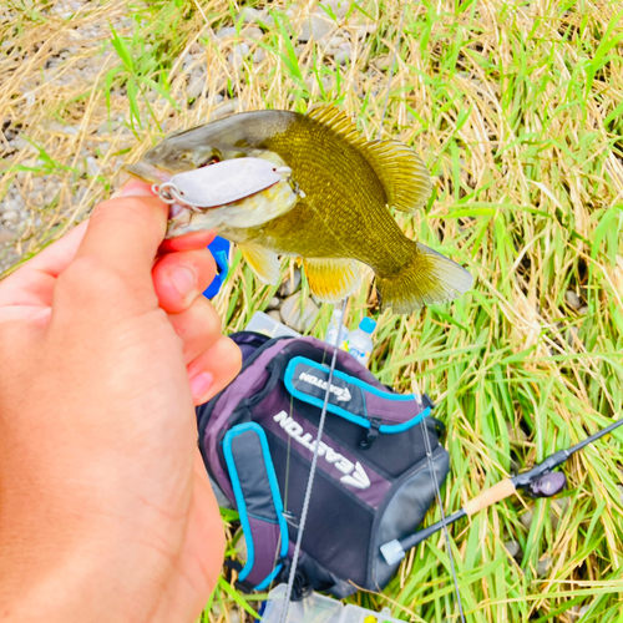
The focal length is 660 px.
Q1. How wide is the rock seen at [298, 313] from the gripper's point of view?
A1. 0.07 m.

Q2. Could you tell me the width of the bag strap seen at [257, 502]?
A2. 0.07 m.

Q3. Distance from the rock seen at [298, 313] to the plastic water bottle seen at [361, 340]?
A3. 0.16 m.

